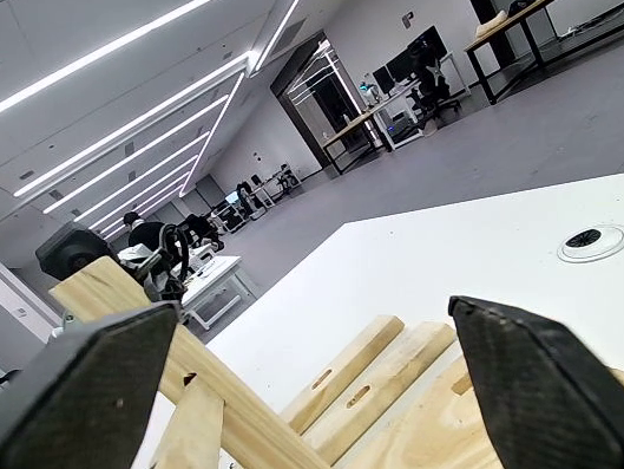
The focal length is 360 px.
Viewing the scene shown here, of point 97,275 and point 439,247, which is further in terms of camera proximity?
point 439,247

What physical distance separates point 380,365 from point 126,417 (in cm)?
30.9

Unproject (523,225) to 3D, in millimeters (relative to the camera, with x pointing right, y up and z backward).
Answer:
(253, 11, -424)

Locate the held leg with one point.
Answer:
[229, 418]

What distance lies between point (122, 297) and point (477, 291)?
33.3 centimetres

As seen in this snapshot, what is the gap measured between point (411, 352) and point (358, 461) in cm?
11.7

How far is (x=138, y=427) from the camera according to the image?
74 millimetres

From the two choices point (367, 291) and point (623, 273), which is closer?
point (623, 273)

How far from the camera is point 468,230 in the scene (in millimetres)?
499

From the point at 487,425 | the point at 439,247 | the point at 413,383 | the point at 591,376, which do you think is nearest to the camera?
the point at 591,376

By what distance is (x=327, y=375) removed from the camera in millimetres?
384

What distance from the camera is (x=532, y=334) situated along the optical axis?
0.064 metres

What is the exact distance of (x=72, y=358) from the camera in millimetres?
60

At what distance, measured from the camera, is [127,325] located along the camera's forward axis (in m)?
0.075

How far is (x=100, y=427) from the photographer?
0.062 metres

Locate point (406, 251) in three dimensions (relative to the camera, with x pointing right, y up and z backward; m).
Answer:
(0.154, -0.028, -0.577)

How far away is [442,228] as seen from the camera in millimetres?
556

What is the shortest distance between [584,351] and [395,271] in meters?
0.491
